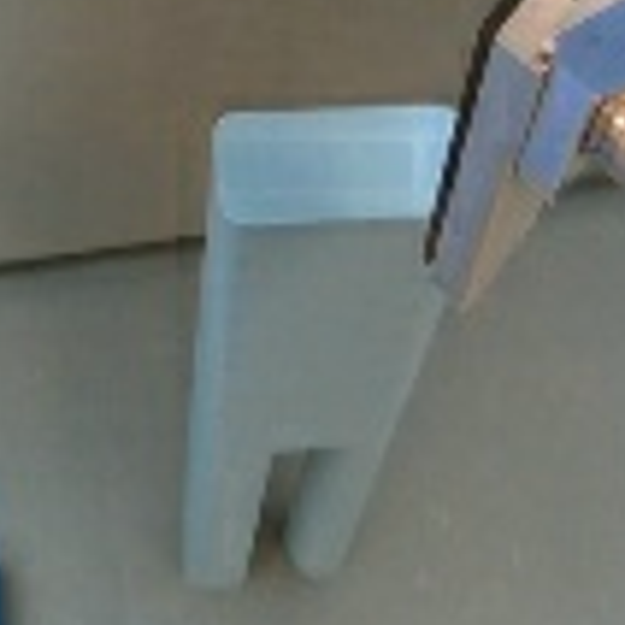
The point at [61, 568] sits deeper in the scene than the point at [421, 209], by 11.4 cm.
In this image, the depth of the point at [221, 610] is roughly 29.0 cm.
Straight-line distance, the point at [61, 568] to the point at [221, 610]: 5.0 cm.
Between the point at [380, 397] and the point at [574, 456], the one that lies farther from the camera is the point at [574, 456].
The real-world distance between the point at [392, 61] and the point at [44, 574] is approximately 17.9 cm.
